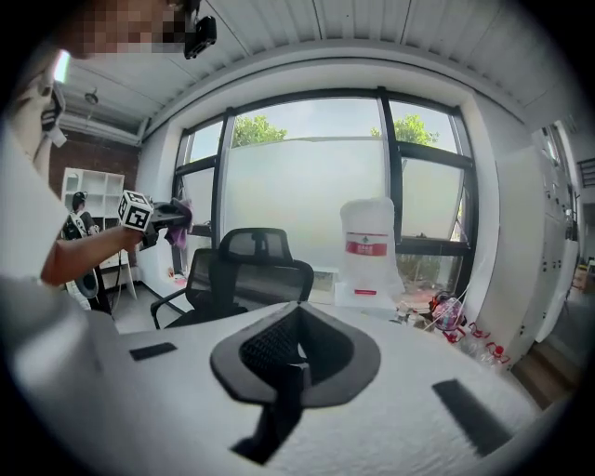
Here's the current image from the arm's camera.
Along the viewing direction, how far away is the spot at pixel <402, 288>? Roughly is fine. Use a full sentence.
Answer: Along the camera's viewing axis, the spot at pixel <402, 288> is 23 inches out.
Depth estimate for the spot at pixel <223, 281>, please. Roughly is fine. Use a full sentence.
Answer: The spot at pixel <223, 281> has a depth from the camera of 24 inches.
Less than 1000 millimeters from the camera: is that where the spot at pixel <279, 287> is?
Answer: Yep
